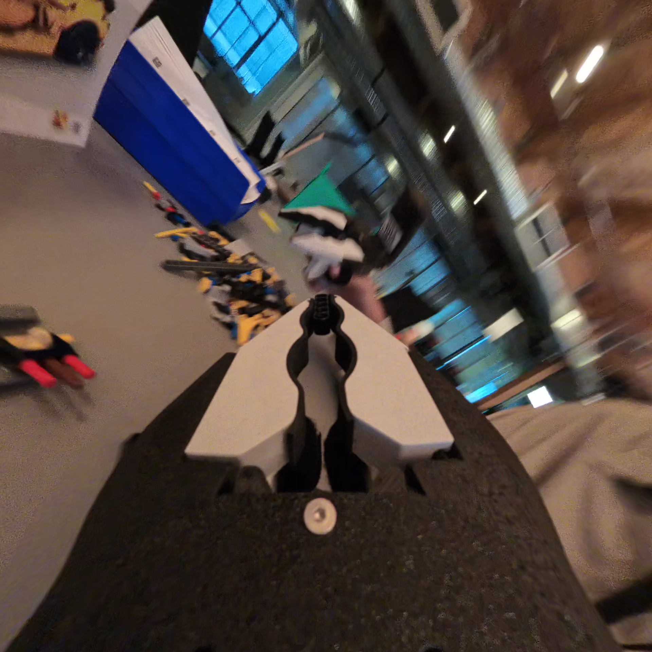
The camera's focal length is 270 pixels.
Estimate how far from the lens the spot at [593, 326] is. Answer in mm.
About 3952 millimetres

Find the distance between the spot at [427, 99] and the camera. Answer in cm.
About 421.0 centimetres

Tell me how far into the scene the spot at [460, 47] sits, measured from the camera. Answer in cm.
About 266.2 centimetres

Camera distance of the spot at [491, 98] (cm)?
About 288.7 centimetres

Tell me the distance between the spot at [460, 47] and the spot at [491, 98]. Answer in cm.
About 58.3 centimetres

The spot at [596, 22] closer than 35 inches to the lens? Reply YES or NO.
NO

